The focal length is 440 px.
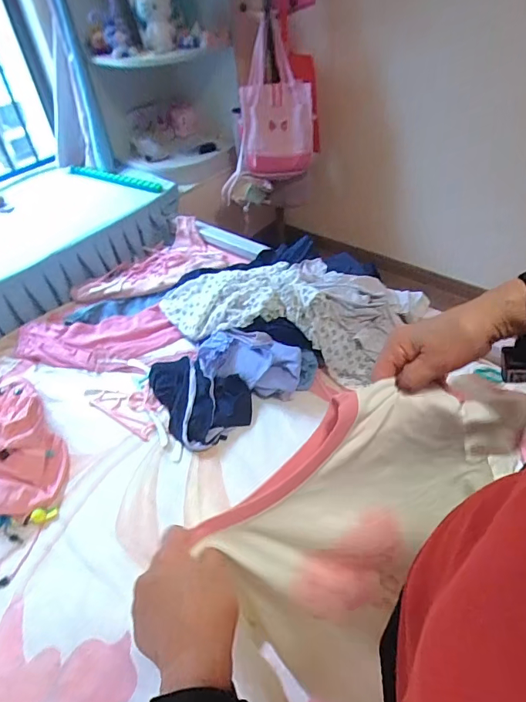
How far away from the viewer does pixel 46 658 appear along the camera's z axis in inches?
30.61

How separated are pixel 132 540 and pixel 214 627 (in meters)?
0.70

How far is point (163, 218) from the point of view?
1875mm

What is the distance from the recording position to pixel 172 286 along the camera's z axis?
5.070 feet

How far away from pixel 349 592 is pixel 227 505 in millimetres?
535

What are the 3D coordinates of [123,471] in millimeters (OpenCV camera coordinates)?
(-336, 289, 1044)

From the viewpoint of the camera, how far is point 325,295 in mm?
1190

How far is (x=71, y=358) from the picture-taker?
52.96 inches

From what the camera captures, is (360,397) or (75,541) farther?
(75,541)

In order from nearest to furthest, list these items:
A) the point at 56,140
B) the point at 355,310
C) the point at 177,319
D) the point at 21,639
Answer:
the point at 21,639 < the point at 355,310 < the point at 177,319 < the point at 56,140

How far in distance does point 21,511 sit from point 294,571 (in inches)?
31.01

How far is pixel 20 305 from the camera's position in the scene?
1.51m

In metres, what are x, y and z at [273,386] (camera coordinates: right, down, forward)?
(0.027, 0.093, 1.127)

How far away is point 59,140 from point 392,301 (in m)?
1.83

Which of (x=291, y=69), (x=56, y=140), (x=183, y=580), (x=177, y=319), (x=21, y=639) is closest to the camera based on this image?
(x=183, y=580)

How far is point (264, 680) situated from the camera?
19.38 inches

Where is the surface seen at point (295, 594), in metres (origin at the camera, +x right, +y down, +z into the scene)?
(0.032, 0.240, 0.430)

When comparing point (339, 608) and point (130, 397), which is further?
point (130, 397)

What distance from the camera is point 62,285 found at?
158.7 centimetres

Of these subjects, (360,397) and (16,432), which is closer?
(360,397)

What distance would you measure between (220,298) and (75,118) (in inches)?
53.08

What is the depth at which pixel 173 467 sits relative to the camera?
1.04 metres

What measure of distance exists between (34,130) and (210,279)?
1.54 meters
